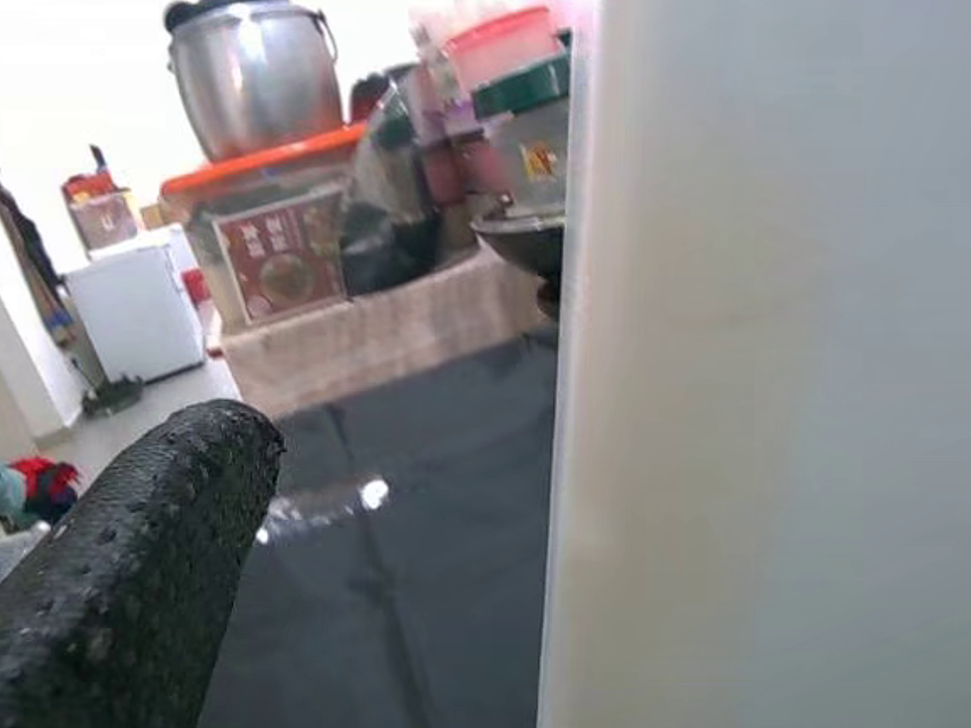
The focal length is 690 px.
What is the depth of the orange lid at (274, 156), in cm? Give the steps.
True size ≈ 35.6 cm
Edges: (163, 196), (366, 124)
Size in the image = √((366 − 163)² + (196 − 124)²) = 215 px
Distance from the camera = focal length × true size ÷ size in the image = 690 × 35.6 ÷ 215 = 114.3 cm
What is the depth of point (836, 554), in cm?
6.5
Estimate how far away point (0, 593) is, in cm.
6.2
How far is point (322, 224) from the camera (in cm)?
117.7
